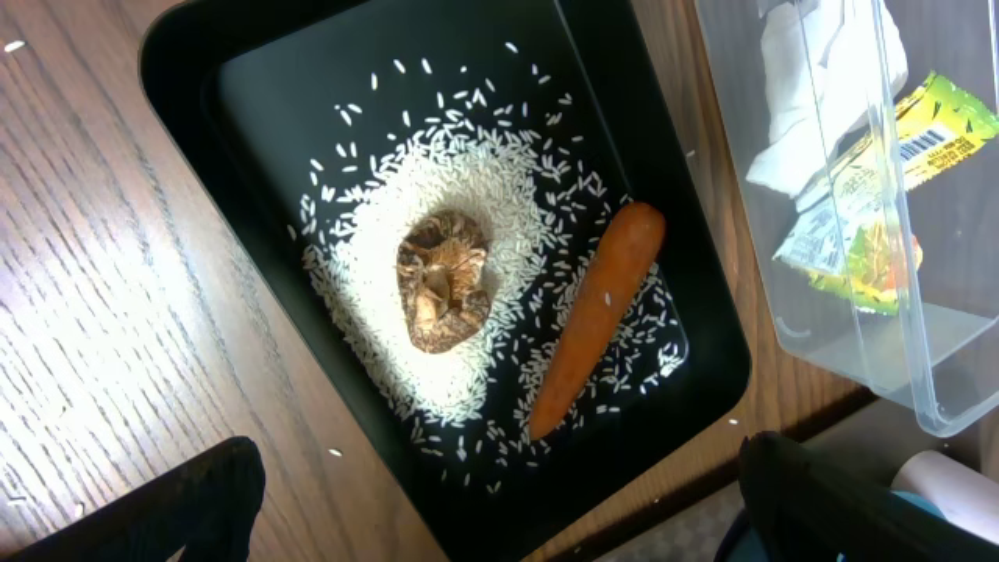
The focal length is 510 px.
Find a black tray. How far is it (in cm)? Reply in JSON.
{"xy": [581, 36], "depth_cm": 24.6}
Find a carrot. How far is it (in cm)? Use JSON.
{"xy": [629, 247], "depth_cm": 25.1}
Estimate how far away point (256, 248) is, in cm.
21.4
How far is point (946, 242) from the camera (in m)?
0.341
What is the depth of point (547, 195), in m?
0.260
